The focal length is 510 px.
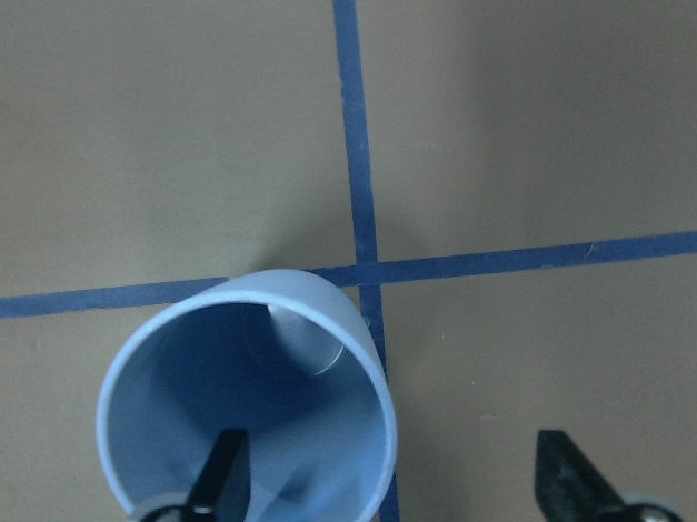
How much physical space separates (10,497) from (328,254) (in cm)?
19.8

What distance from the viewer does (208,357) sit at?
0.211 meters

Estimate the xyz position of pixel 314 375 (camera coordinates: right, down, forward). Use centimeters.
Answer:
(-1.6, 5.4, 24.0)

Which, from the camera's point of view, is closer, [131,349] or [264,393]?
[131,349]

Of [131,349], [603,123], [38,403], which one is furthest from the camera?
[38,403]

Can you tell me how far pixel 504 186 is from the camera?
22.7 centimetres

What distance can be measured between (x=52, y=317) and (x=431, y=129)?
193 millimetres

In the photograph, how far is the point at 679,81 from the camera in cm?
21.9

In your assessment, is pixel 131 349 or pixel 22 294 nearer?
pixel 131 349

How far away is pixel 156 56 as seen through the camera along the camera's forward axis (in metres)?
0.222

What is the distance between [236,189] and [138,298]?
0.068m

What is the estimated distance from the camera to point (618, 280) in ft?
0.760

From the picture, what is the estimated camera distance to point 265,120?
0.225 m

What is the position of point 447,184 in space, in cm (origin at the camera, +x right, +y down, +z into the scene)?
(4.4, -3.4, 22.7)

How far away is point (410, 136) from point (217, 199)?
9.0 cm

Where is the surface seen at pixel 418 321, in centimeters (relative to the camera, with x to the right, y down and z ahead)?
(3.2, 2.8, 23.6)

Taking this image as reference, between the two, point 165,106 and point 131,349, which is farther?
point 165,106

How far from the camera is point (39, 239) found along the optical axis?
23.4 cm

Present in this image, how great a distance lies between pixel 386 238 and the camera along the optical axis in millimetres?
231

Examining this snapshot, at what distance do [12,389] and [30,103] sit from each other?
13.3cm

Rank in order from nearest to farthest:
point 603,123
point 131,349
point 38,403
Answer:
point 131,349
point 603,123
point 38,403

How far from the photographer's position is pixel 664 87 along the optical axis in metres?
0.220

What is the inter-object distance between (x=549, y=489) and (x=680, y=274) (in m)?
0.145
